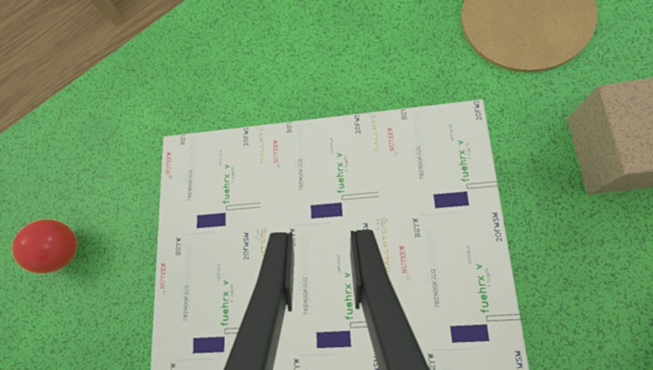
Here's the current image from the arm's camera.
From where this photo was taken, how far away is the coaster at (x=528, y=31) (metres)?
~0.311 m
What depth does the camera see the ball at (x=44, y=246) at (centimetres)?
~29.2 cm
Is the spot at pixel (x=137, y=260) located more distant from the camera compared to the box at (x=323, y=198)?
yes
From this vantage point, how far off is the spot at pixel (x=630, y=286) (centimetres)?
~26.1 cm
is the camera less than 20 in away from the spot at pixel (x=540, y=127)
yes
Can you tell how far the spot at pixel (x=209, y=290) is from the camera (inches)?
~8.2 in
